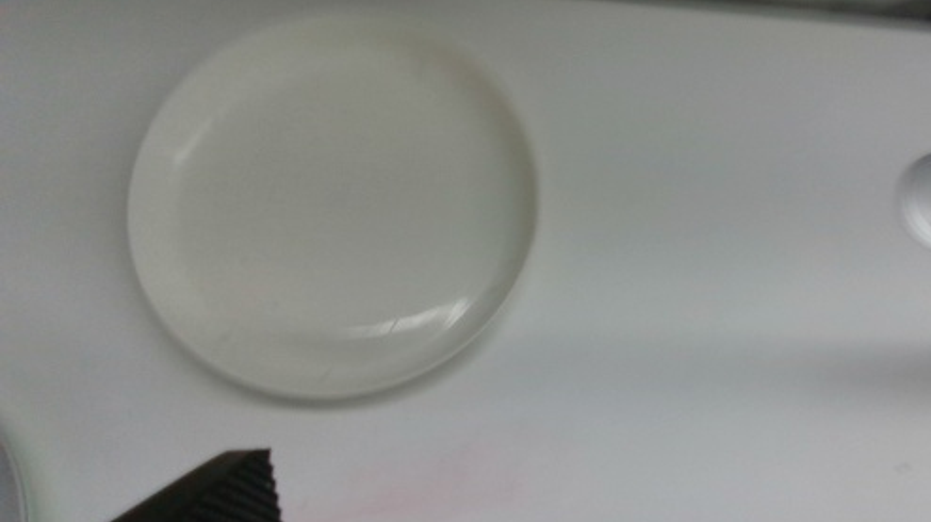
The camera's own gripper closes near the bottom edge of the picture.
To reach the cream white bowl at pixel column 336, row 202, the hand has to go left.
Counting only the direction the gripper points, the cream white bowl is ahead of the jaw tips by 11.9 inches.
